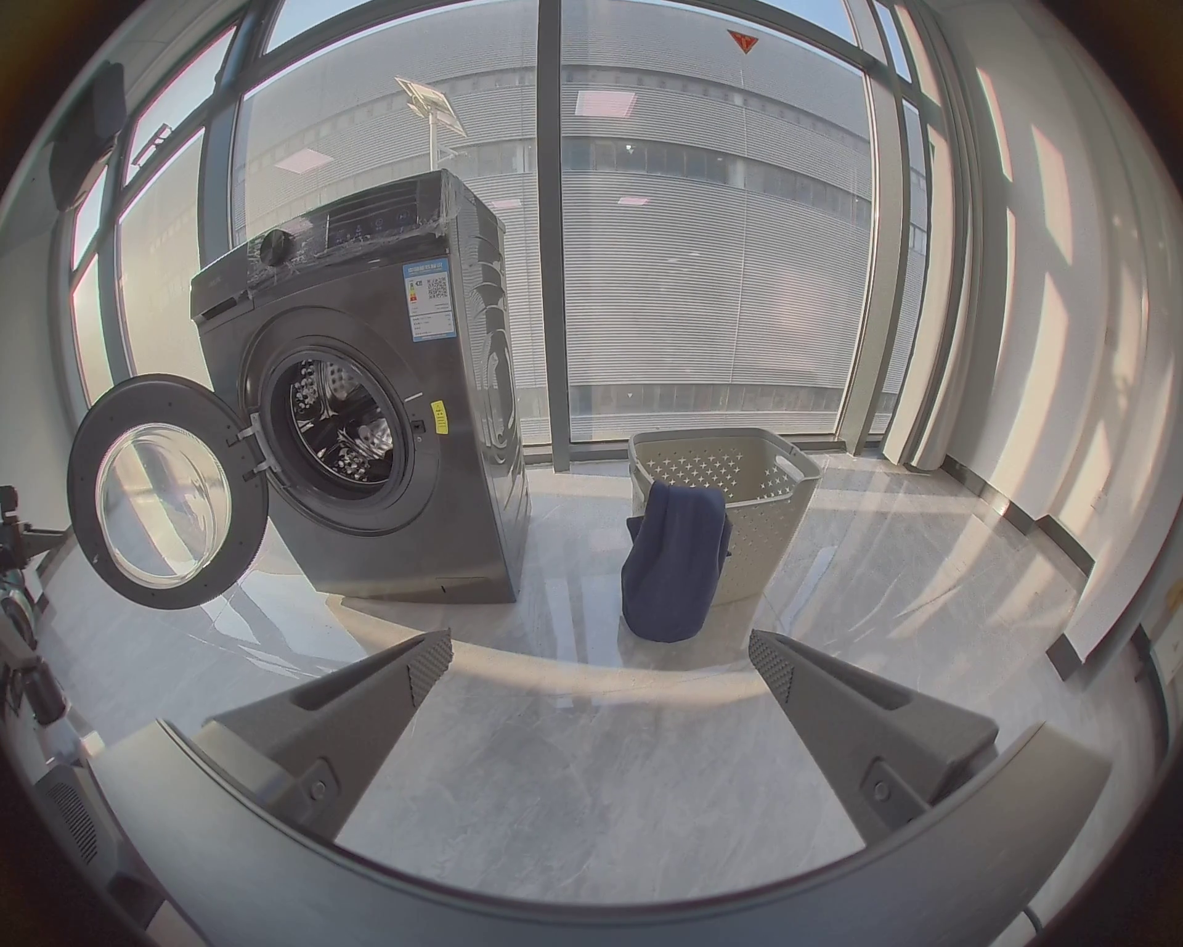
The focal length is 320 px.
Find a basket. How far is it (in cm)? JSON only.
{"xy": [766, 478], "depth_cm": 75.7}
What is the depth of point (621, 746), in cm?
45.3
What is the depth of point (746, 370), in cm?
130.8
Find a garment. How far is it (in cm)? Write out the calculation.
Position in the image: (671, 570)
Opposite edges: (627, 557), (721, 568)
Apparent size = √((721 - 627)² + (568 - 557)²) = 95 px
Real size ≈ 17.3 cm
Distance from the camera = focal length · real size / apparent size = 320 · 17.3 / 95 = 58.3 cm
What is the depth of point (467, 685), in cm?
54.8
